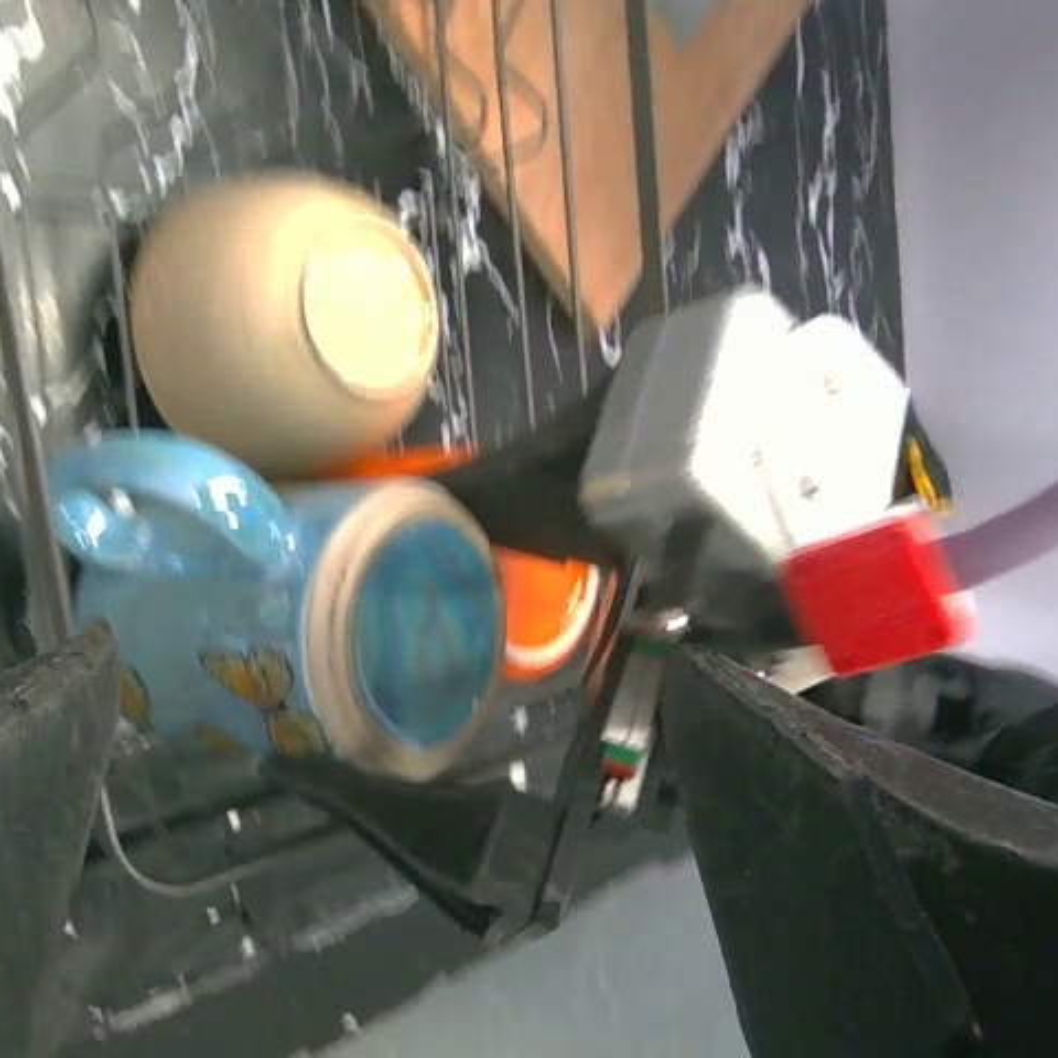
If the orange mug near (552, 589) were nudged slightly to the right from the camera's view, would the orange mug near (552, 589) and the blue butterfly mug near (298, 605) end up further apart or closer together? Further apart.
Starting at the orange mug near (552, 589) and applying the offset to the blue butterfly mug near (298, 605) twice, on which side of the blue butterfly mug near (298, 605) do you land, left or right? Left.
